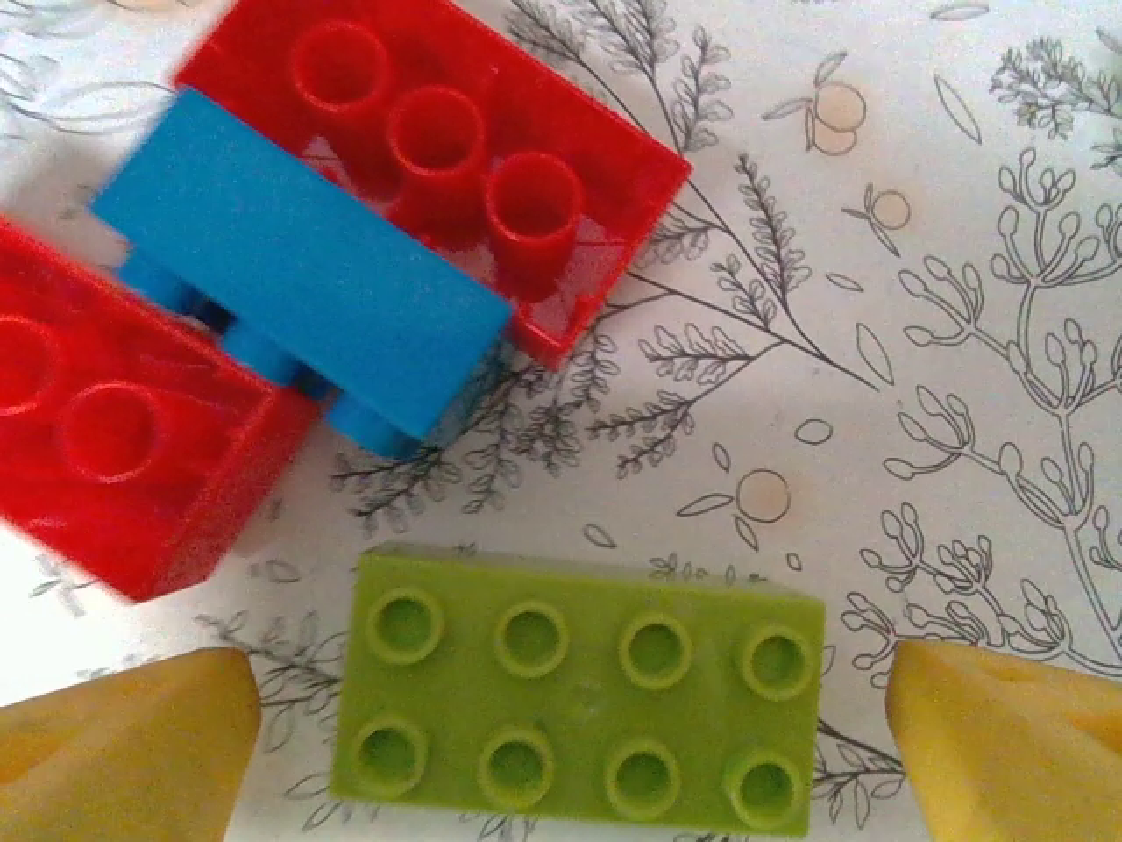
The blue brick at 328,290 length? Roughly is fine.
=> The overall length of the blue brick at 328,290 works out to 48 mm.
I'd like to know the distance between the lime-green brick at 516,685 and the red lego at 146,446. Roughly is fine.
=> The lime-green brick at 516,685 and the red lego at 146,446 sit about 58 mm from each other.
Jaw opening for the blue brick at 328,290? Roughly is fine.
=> To grasp the blue brick at 328,290, the gripper must open about 24 mm.
